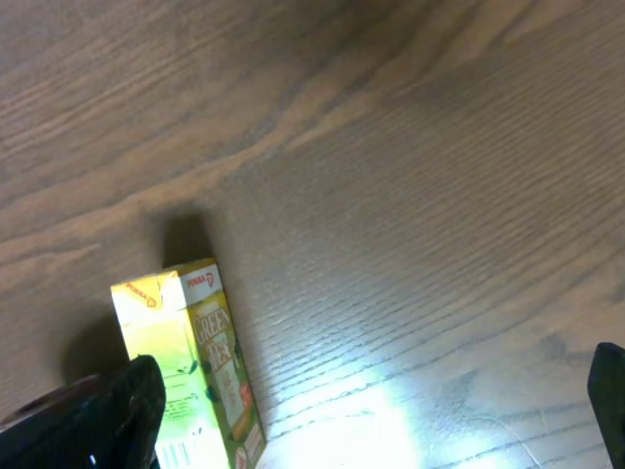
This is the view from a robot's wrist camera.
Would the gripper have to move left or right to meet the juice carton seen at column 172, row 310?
left
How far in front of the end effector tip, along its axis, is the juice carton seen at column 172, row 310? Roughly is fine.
11 centimeters
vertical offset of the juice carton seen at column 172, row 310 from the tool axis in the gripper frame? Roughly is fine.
down: 6 centimeters
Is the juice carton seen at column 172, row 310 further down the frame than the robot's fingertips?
no
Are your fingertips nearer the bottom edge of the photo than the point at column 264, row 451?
no
